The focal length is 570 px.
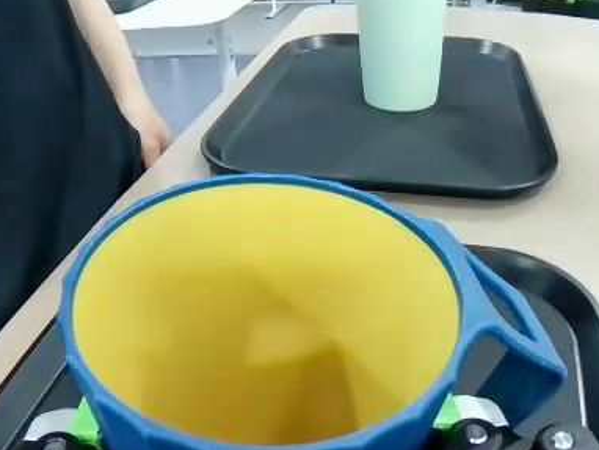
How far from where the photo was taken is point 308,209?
130 mm

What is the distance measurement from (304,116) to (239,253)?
1.145ft

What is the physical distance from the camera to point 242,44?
138.25 inches

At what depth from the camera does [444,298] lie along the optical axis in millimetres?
109

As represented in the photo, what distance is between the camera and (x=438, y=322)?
11.1cm

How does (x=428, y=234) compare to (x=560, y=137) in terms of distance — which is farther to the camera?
(x=560, y=137)

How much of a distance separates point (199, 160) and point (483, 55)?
0.36 meters

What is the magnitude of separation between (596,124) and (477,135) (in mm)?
125

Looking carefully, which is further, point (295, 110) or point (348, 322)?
point (295, 110)

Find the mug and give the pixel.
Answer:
[267,446]

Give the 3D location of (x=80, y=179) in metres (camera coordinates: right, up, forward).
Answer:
(-0.158, 0.032, 0.390)

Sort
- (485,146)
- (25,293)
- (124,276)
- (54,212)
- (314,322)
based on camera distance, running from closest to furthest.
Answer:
1. (124,276)
2. (314,322)
3. (25,293)
4. (54,212)
5. (485,146)

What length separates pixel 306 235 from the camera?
0.13m

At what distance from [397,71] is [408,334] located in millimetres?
371

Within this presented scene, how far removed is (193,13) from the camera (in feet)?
2.98

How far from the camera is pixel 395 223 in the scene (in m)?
0.12

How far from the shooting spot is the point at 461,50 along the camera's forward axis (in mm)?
602

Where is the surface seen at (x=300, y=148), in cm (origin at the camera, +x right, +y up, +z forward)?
(0.1, 5.8, 42.4)
